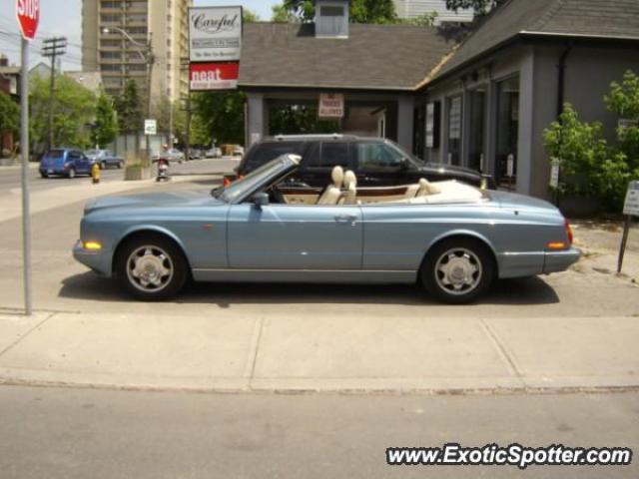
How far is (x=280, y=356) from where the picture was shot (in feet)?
18.6

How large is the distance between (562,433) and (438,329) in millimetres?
2032

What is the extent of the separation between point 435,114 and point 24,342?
59.8 feet

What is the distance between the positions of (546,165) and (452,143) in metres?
6.73

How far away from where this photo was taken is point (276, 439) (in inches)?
167

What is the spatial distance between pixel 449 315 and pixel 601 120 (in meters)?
9.48

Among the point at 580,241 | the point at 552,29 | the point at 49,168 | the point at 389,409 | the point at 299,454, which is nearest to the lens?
the point at 299,454

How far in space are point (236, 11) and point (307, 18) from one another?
44.3 feet

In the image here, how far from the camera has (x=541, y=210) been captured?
7398 mm

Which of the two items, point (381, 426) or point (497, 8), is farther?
point (497, 8)

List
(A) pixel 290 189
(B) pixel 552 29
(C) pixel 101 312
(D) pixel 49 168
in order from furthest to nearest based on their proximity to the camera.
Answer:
(D) pixel 49 168, (B) pixel 552 29, (A) pixel 290 189, (C) pixel 101 312

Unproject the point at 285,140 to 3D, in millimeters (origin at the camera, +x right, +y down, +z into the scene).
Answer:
(-577, -1663, 12289)

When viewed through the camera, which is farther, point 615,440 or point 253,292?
point 253,292

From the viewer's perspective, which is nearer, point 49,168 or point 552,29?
point 552,29

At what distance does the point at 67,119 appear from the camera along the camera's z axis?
225ft

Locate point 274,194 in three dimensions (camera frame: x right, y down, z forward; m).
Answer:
(-0.48, -0.48, 7.75)

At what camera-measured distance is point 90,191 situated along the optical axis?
80.0 ft

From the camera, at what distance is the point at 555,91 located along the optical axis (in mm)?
14492

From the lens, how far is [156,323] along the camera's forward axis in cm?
644

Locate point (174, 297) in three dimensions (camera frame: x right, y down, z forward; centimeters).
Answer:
(-147, 59, 742)

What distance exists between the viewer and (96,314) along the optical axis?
22.0ft

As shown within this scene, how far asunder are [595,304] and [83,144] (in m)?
69.5

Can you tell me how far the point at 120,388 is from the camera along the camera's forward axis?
5098 mm
